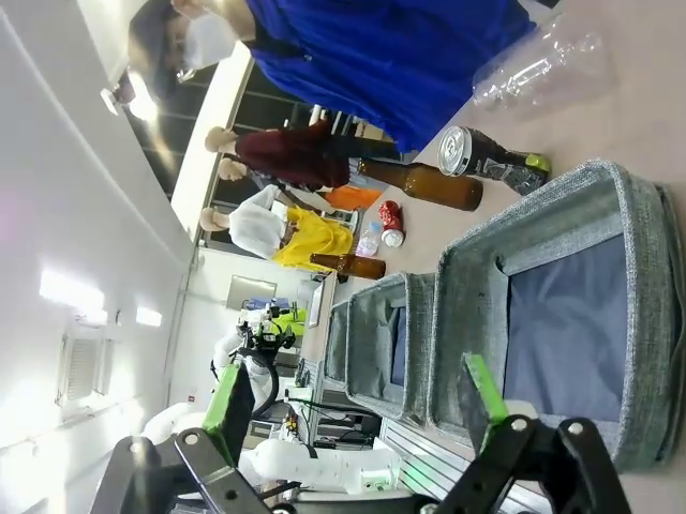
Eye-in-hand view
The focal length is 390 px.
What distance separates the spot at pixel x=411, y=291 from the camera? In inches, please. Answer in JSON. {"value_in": 21.5}
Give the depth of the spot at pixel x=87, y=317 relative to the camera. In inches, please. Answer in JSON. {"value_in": 105.6}
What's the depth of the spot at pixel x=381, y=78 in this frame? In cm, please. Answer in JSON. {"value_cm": 72.3}
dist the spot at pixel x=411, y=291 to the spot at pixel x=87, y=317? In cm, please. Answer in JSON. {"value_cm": 308.7}
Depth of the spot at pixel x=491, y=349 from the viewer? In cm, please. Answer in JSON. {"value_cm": 44.9}
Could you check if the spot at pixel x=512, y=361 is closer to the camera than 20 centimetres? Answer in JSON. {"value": false}
